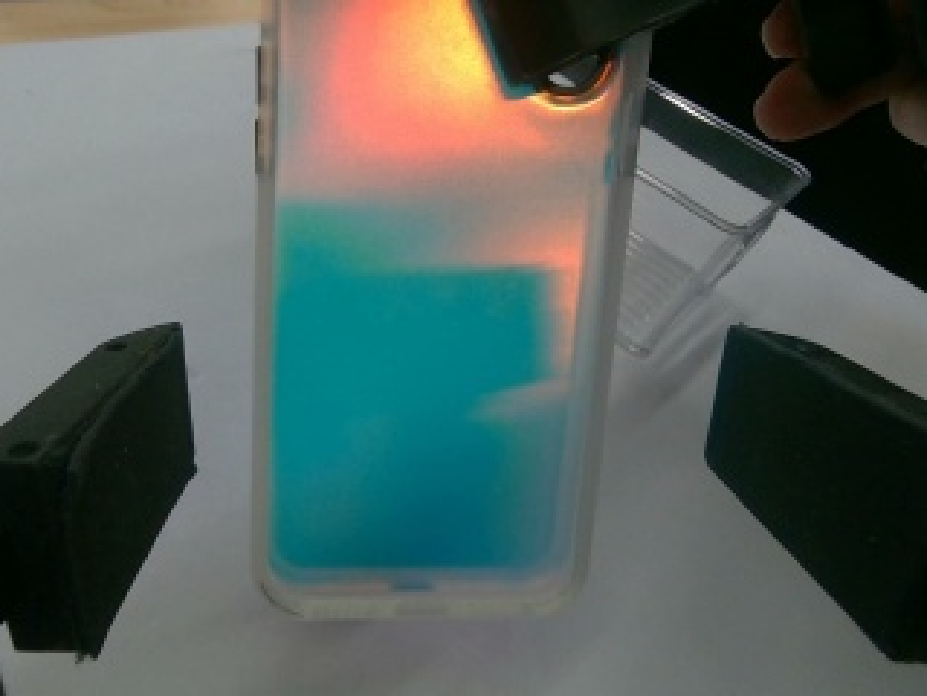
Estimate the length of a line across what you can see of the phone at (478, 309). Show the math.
True span: about 7.1 cm
Opposite edges: (258, 307), (615, 311)
Span in pixels = sqrt((615 - 258)^2 + (311 - 307)^2) = 357 px
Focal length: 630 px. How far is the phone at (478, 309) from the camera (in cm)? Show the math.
Distance from the camera = focal length * true span / span in pixels = 630 * 7.1 / 357 = 12.5 cm
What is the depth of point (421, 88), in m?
0.116
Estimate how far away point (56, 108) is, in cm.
31.2
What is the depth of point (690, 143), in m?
0.312
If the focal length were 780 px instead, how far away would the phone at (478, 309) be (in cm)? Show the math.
Distance from the camera = focal length * true span / span in pixels = 780 * 7.1 / 357 = 15.5 cm
